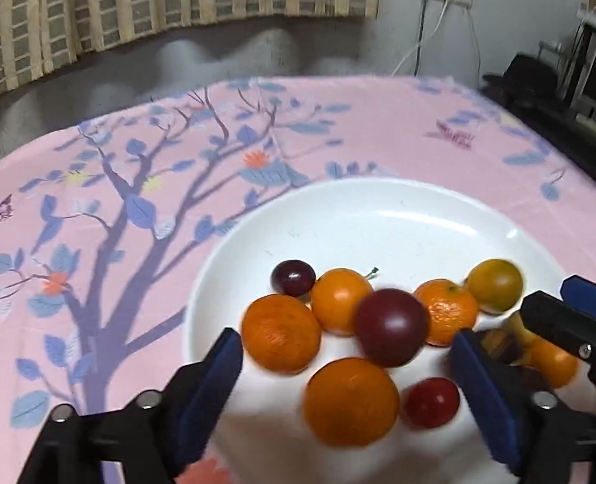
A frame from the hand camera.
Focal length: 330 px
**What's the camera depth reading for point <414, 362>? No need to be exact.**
177 mm

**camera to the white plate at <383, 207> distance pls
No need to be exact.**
258 mm

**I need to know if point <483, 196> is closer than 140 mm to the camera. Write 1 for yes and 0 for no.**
0

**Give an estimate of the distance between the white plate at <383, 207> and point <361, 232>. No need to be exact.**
31 mm

